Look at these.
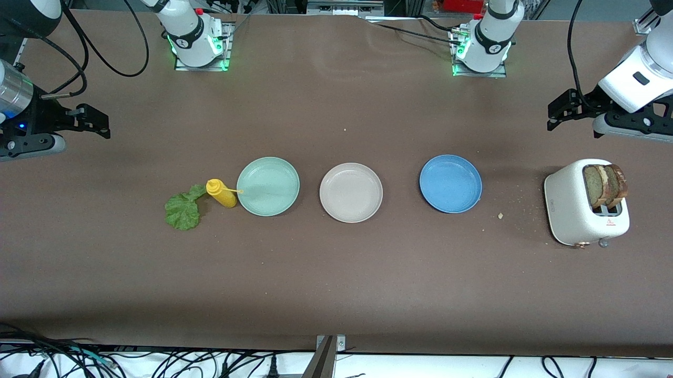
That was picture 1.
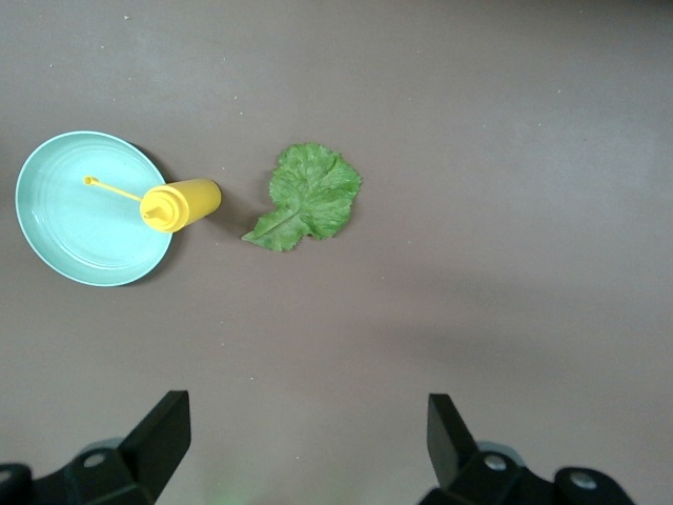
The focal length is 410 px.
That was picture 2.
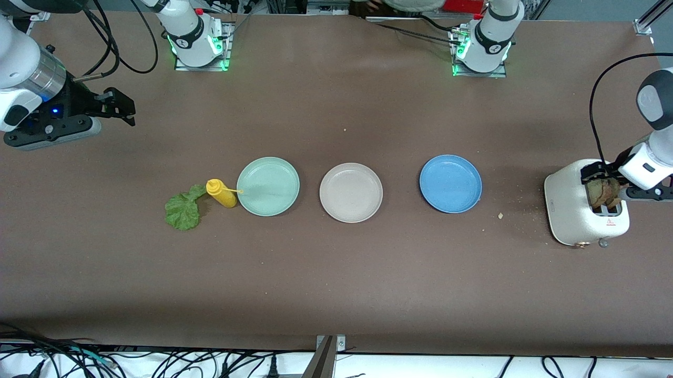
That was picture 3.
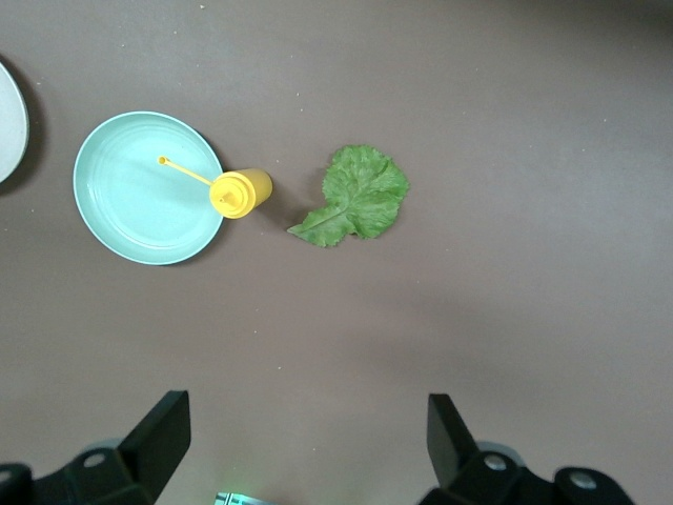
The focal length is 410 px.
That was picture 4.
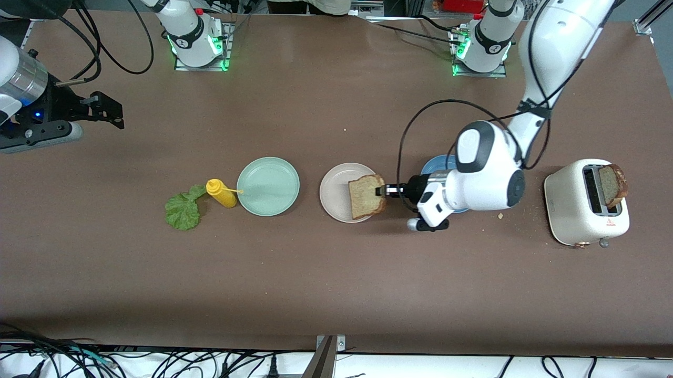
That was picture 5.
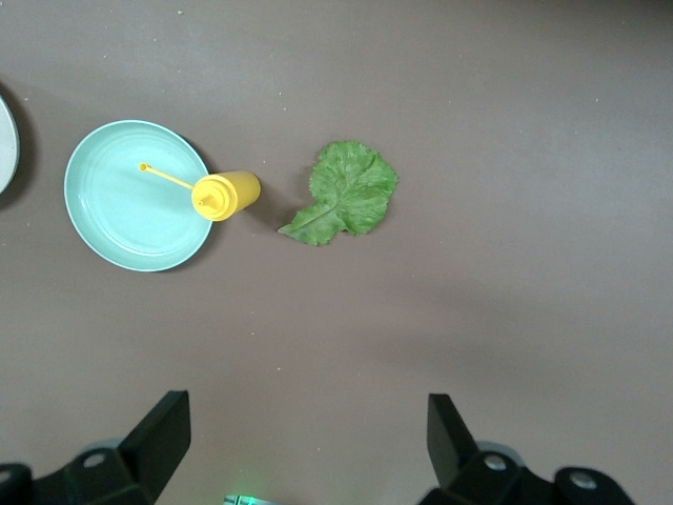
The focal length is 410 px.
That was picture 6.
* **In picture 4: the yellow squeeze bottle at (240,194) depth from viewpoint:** 0.41 metres
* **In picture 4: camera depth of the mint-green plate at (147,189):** 0.55 metres
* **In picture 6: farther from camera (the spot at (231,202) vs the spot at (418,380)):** The spot at (418,380)
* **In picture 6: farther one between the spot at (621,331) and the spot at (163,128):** The spot at (621,331)
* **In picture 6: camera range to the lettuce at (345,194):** 0.54 metres
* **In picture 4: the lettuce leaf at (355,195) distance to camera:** 0.55 metres
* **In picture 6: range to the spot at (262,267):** 0.58 metres
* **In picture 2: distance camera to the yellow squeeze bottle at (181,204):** 0.40 metres
